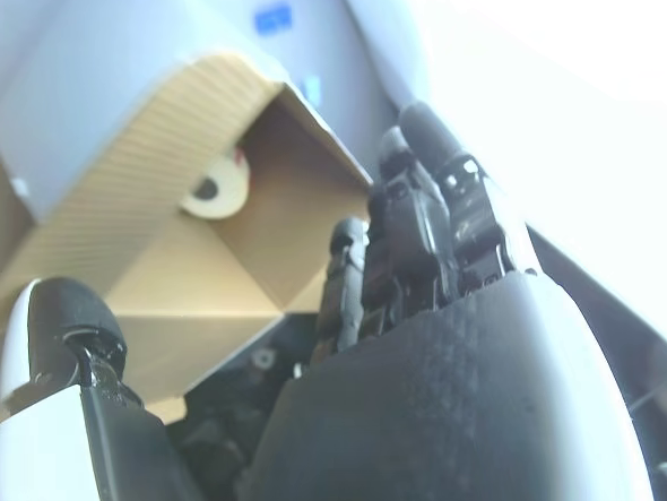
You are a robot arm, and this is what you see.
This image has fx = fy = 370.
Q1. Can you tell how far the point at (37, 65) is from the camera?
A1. 22.8 centimeters.

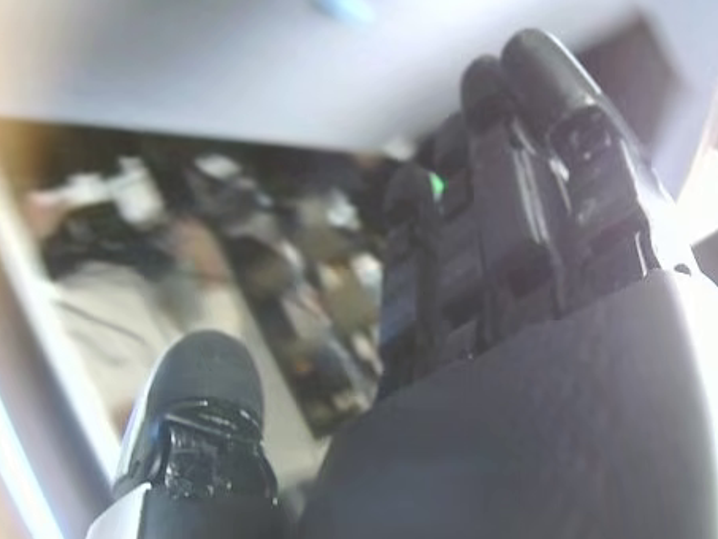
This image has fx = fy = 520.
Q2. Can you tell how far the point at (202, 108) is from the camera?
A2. 45.0 centimeters.

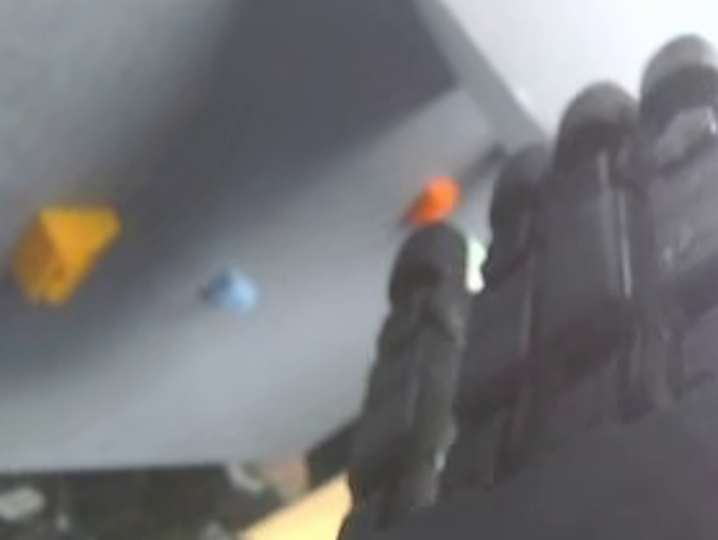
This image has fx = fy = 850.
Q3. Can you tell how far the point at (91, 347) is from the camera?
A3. 45.6 centimeters.

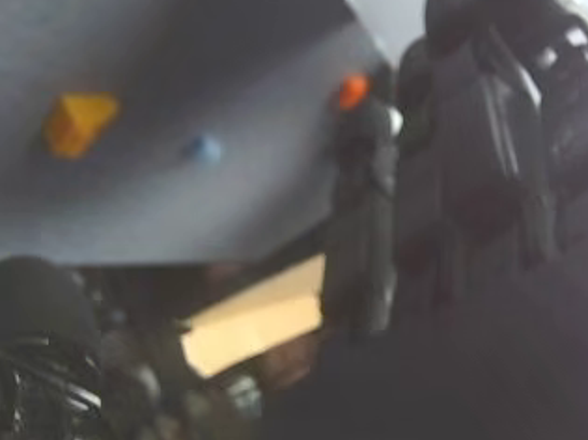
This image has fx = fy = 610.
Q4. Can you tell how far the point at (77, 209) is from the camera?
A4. 50.4 centimeters.

